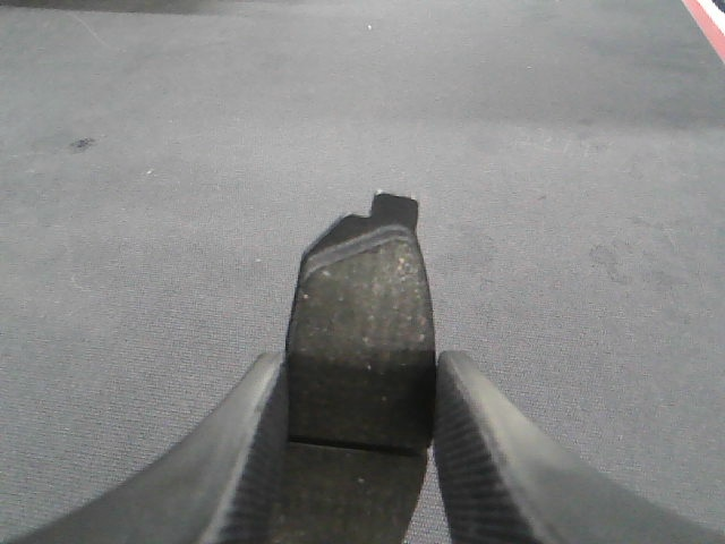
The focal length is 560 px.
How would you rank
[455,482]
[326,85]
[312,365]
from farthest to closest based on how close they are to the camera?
1. [326,85]
2. [312,365]
3. [455,482]

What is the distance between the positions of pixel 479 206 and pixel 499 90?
0.750 feet

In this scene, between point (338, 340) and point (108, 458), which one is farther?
point (108, 458)

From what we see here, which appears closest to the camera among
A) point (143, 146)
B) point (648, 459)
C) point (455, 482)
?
point (455, 482)

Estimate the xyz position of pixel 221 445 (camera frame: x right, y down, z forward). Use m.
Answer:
(-0.021, 0.029, 0.085)

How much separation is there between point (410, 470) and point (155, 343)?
12.05 inches

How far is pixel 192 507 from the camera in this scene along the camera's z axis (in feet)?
0.220

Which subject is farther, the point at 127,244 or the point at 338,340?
the point at 127,244

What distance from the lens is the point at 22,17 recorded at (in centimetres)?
87.6

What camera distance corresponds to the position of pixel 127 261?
455 millimetres

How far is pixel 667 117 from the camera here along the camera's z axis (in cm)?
59.5

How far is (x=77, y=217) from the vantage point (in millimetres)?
500

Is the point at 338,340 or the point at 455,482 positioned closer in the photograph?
the point at 455,482

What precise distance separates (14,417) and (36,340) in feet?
0.203

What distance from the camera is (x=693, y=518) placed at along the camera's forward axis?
11.36 inches

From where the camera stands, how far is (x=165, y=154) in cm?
57.2

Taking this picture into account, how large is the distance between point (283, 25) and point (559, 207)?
0.524 meters

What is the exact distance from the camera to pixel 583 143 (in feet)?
1.849

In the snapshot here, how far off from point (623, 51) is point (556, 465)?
76.5cm

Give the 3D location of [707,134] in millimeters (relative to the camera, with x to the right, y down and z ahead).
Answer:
(346, -120, 568)

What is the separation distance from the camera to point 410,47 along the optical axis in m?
0.752

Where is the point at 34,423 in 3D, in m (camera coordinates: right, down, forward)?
(-0.203, 0.105, 0.349)

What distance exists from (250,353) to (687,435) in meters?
0.273
